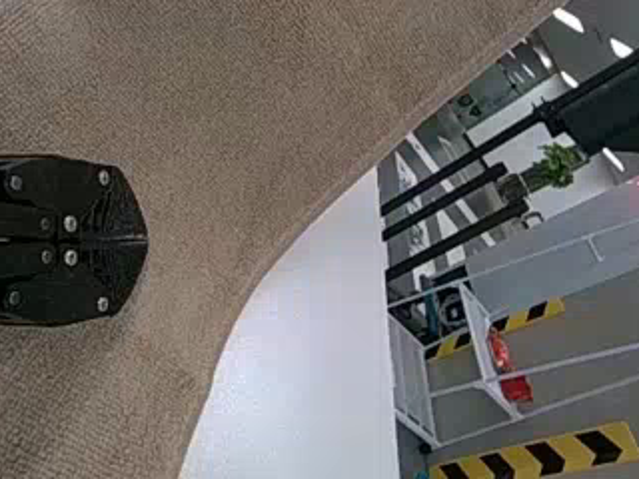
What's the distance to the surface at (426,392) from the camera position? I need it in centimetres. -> ~216.4 cm.
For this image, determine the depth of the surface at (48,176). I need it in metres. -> ~0.145 m.
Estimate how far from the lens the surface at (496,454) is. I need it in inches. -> ~71.9 in.
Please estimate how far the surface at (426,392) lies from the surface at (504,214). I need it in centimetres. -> ~93.2 cm.
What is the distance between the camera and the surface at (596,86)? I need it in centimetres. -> ~172.6 cm.
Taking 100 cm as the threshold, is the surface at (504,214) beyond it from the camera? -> Yes.
